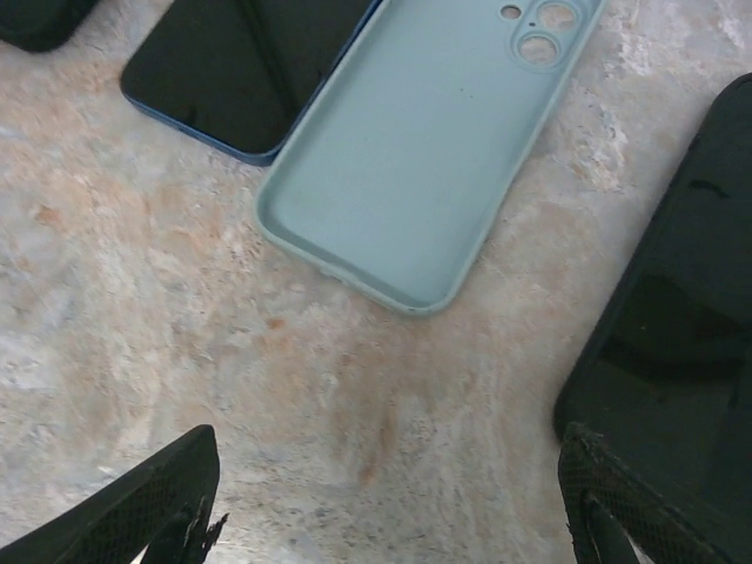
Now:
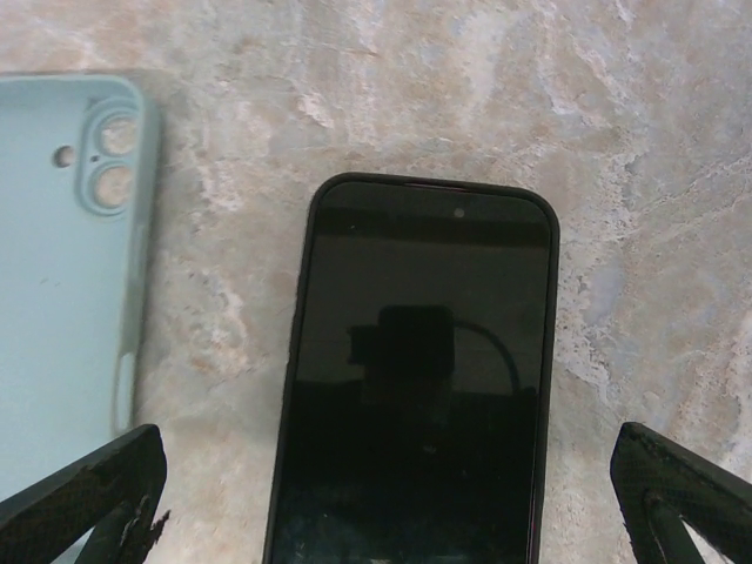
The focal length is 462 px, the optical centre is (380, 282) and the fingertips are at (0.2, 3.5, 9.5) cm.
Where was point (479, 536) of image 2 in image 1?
out of view
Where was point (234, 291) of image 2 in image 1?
[622, 131]
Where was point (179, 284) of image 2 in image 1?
[579, 107]
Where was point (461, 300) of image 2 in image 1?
out of view
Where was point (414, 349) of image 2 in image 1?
out of view
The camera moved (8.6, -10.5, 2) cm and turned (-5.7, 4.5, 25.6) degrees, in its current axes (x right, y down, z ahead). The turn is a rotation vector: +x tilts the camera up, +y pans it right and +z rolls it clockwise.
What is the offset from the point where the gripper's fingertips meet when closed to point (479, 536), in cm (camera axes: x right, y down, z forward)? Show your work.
Same point in image 1: out of view, so can't triangulate
Estimated depth ≈ 12.4 cm
Right of the camera = (x − centre x) × depth / focal length = (479 − 380) × 12.4 / 462 = 2.7 cm
Down from the camera = (y − centre y) × depth / focal length = (536 − 282) × 12.4 / 462 = 6.8 cm
From the fingertips = (right, down, depth) − fingertips = (2.7, 6.8, 12.4) − (0.2, 3.5, 9.5) = (2.5, 3.3, 2.9) cm
Between the fingers? no
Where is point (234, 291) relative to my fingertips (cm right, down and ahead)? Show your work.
Same point in image 1: (622, 131)
Lens distortion: small
Without the rotation = (622, 131) rotated by (5.7, -4.5, -25.6) degrees = (490, 0)
Shift in y = 0 − 291 = -291 px
Pixels from centre = 0 − 282 = -282 px
Depth = (focal length × move down − pixels from centre × move ahead) / shift = (462 × (-10.5) − (-282) × 2) / (-291) = (-4851 − (-564)) / (-291) = -4287 / (-291) = 14.7 cm
Right of the camera = (x − centre x) × depth / focal length = (234 − 380) × 14.7 / 462 = -4.6 cm
Down from the camera = (y − centre y) × depth / focal length = (291 − 282) × 14.7 / 462 = 0.3 cm
From the fingertips = (right, down, depth) − fingertips = (-4.6, 0.3, 14.7) − (0.2, 3.5, 9.5) = (-4.8, -3.2, 5.2) cm
Between the fingers? no
